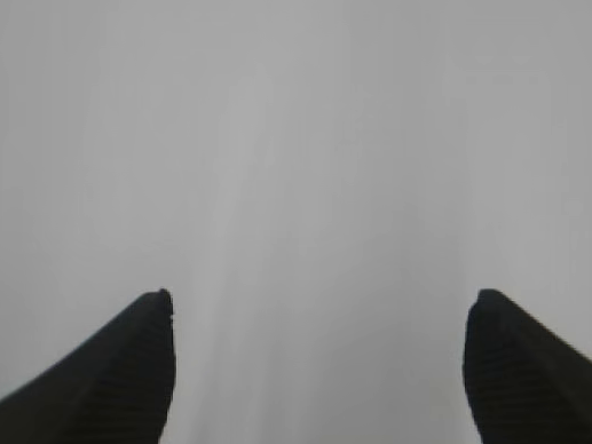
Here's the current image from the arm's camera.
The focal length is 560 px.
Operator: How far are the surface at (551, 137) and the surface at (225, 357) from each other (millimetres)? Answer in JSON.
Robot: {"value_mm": 231}
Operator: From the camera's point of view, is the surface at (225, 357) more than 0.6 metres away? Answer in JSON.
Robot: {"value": false}
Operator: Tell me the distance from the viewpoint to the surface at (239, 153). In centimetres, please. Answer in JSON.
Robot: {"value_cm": 34.3}
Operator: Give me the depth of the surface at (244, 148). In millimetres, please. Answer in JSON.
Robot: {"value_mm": 344}
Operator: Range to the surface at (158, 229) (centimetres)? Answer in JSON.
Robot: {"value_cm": 32.9}
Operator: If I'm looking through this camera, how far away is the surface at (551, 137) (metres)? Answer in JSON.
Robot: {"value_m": 0.335}
